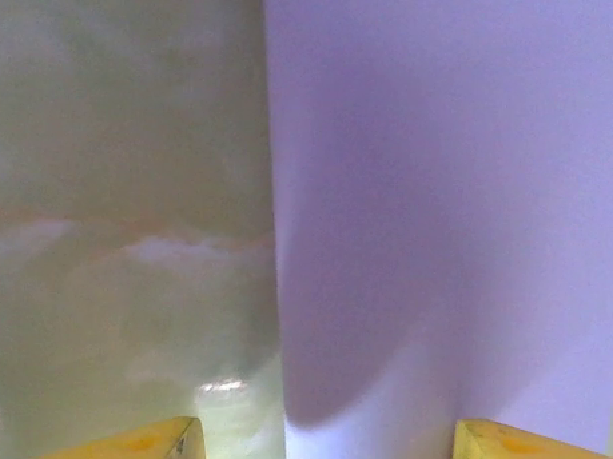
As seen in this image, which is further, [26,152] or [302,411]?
[302,411]

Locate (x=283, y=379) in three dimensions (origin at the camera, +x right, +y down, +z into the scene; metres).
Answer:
(-0.004, 0.029, 0.100)

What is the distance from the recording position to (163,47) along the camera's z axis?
80 millimetres

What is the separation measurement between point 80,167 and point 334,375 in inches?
2.26

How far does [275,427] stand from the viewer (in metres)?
0.103

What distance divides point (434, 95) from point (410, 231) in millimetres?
24

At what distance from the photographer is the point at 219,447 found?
0.101 metres

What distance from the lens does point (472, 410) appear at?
0.110m

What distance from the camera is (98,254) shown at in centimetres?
8.5

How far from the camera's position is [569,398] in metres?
0.123

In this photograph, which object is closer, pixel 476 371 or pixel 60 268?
pixel 60 268

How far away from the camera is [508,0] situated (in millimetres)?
92

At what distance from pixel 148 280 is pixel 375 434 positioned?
0.054 m

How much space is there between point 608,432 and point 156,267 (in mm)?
126

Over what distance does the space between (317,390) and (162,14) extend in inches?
2.76

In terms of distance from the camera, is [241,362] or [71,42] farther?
[241,362]

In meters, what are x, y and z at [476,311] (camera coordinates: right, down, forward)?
(0.035, 0.017, 0.105)

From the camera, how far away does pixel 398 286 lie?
98 mm

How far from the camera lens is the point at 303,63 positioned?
85 mm

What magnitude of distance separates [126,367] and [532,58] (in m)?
0.092

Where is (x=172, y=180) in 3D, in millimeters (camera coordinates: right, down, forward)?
(-21, -8, 85)
